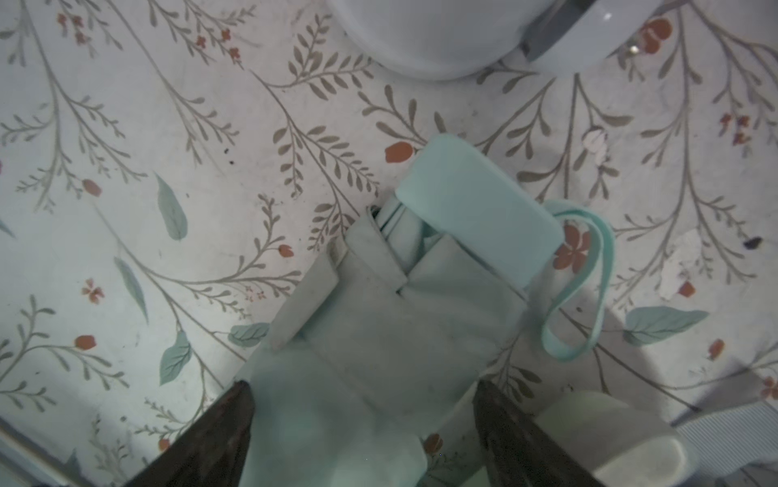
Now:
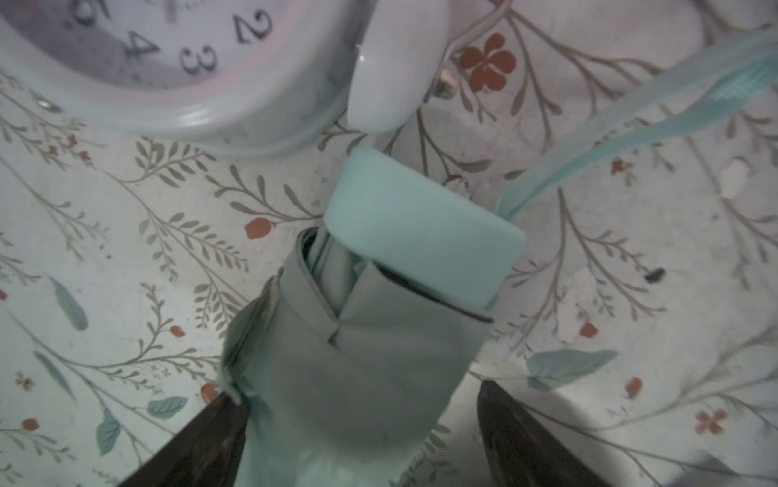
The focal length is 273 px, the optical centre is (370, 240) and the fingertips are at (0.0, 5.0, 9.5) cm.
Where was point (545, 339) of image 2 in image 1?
[646, 294]
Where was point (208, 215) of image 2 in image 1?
[350, 132]
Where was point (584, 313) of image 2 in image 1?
[686, 273]
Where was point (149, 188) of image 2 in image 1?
[296, 96]
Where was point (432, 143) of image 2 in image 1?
[583, 94]
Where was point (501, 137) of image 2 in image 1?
[645, 97]
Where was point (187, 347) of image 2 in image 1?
[292, 269]
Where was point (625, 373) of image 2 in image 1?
[710, 334]
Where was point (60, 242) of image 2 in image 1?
[181, 139]
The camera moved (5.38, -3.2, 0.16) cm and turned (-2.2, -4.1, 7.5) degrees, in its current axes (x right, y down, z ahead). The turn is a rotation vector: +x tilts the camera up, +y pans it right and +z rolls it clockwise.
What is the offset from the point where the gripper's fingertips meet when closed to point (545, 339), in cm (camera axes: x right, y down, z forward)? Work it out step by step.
Match in image 1: (646, 294)
Lens distortion: small
Corrected for the turn = (646, 294) rotated by (2.2, 4.1, -7.5) degrees = (692, 247)
Disparity in x = 692 - 545 = 147 px
Pixels from centre = 692 - 370 = 322 px
Depth = (focal length × move right - pixels from centre × move ahead) / disparity = (273 × 5.38 - 322 × 0.16) / 147 = (1468.74 - 51.52) / 147 = 1417.22 / 147 = 9.6 cm
Right of the camera ≈ 6.2 cm
Down from the camera ≈ 3.3 cm
Offset = (right, down, depth) - fingertips = (6.2, 3.3, 9.6) - (0.0, 5.0, 9.5) = (6.2, -1.7, 0.1) cm
Between the fingers? no
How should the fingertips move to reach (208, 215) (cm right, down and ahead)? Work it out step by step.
Match in image 1: (350, 132)
Lens distortion: small
Corrected for the turn = (350, 132) rotated by (2.2, 4.1, -7.5) degrees = (355, 123)
Disparity in x = 355 - 208 = 147 px
Pixels from centre = 355 - 370 = -15 px
Depth = (focal length × move right - pixels from centre × move ahead) / disparity = (273 × 5.38 - (-15) × 0.16) / 147 = (1468.74 - (-2.4)) / 147 = 1471.14 / 147 = 10.0 cm
Right of the camera = (x - centre x) × depth / focal length = (208 - 370) × 10.0 / 273 = -5.9 cm
Down from the camera = (y - centre y) × depth / focal length = (215 - 240) × 10.0 / 273 = -0.9 cm
Offset = (right, down, depth) - fingertips = (-5.9, -0.9, 10.0) - (0.0, 5.0, 9.5) = (-5.9, -5.9, 0.5) cm
Between the fingers? no
